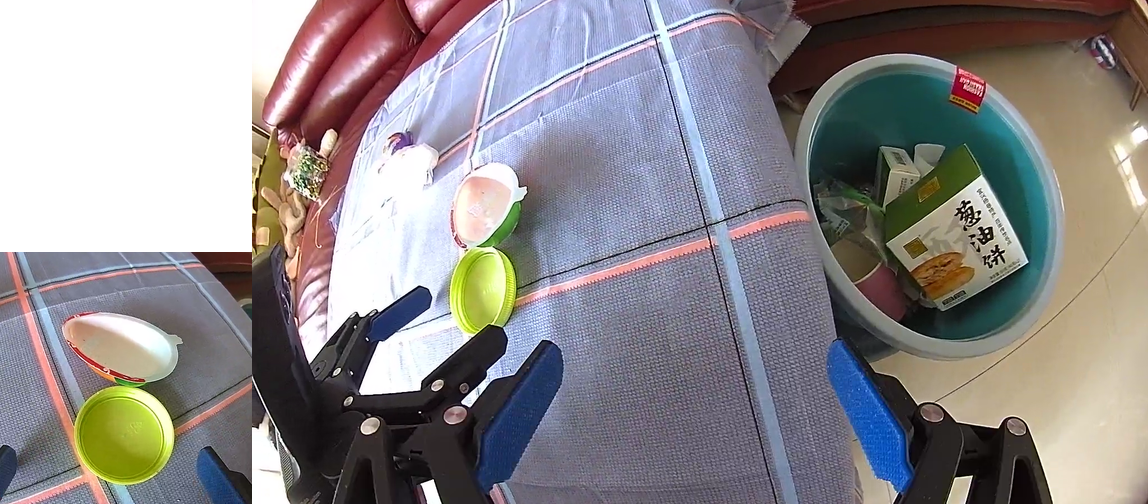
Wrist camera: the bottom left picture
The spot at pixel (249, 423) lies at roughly 151 millimeters from the camera.
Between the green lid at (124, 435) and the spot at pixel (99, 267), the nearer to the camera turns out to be the green lid at (124, 435).
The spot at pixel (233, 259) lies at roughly 591 millimeters from the camera.
